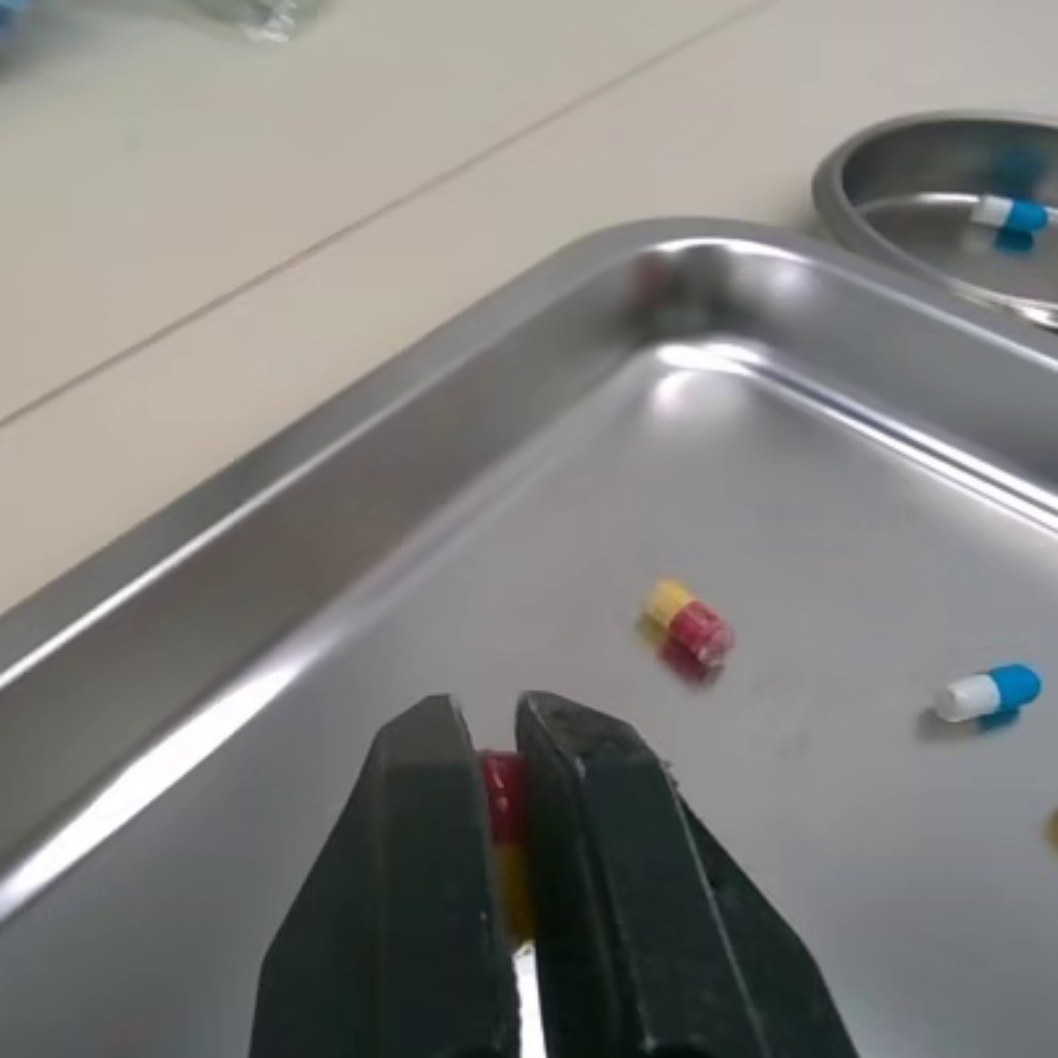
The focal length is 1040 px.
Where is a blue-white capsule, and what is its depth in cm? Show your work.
Pixel: (988, 694)
Opposite edges: (932, 707), (1042, 680)
Size in pixels = √((1042 - 932)² + (707 - 680)²) = 113 px
True size ≈ 1.9 cm
Depth = focal length × true size / size in pixels = 1040 × 1.9 / 113 = 17.5 cm
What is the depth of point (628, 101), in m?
0.330
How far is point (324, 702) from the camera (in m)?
0.175
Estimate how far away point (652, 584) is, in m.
0.197
